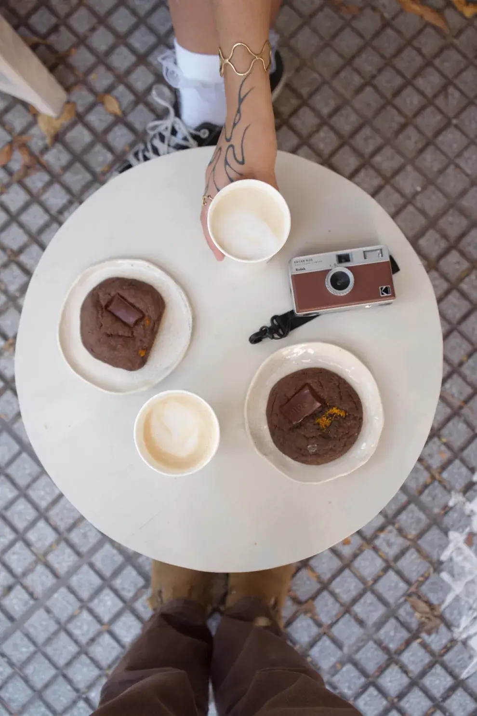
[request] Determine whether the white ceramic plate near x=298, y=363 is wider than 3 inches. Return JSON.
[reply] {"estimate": true}
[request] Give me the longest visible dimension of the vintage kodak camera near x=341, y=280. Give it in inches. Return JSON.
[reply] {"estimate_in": 4.3}
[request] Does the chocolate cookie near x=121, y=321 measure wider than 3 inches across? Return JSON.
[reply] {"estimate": true}
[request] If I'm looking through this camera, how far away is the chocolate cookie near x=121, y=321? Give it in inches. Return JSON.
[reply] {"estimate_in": 29.3}
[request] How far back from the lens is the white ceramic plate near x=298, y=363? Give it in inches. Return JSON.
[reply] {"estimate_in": 30.0}
